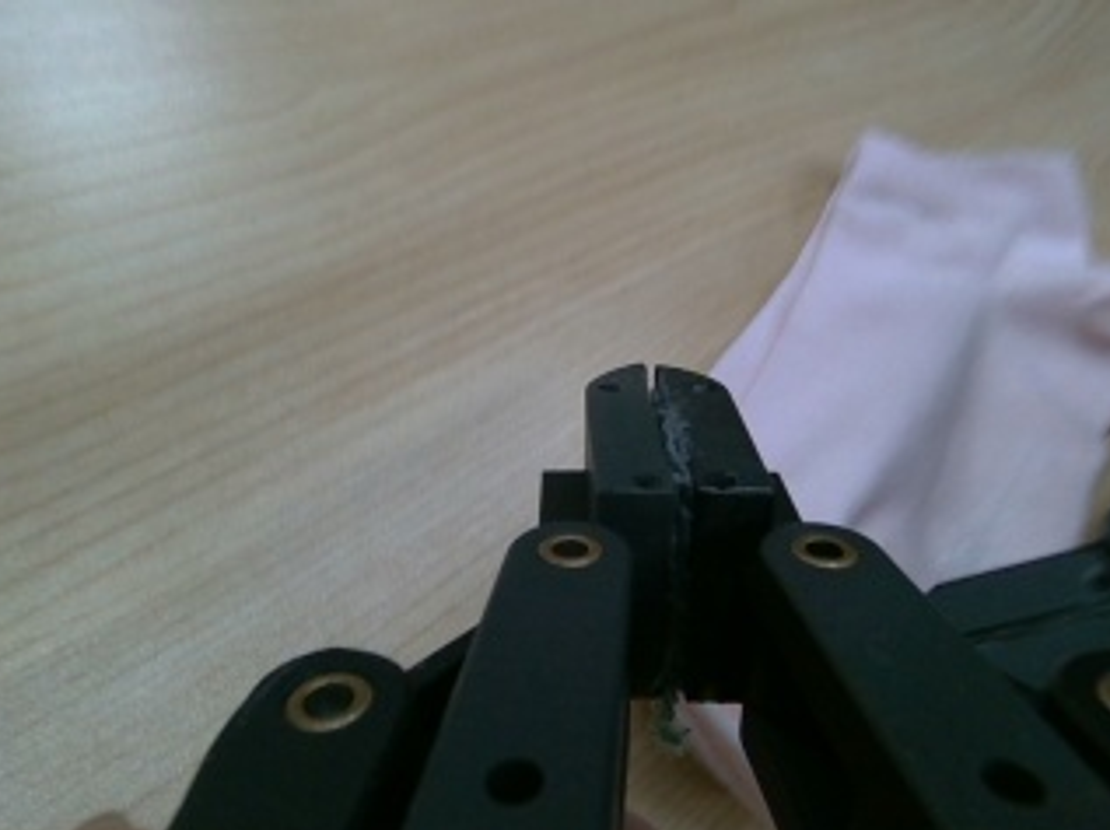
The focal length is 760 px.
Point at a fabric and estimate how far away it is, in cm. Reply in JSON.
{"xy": [954, 348], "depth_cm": 17.1}
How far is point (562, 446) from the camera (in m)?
0.135
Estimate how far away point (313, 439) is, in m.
0.123
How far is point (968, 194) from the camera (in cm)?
20.6
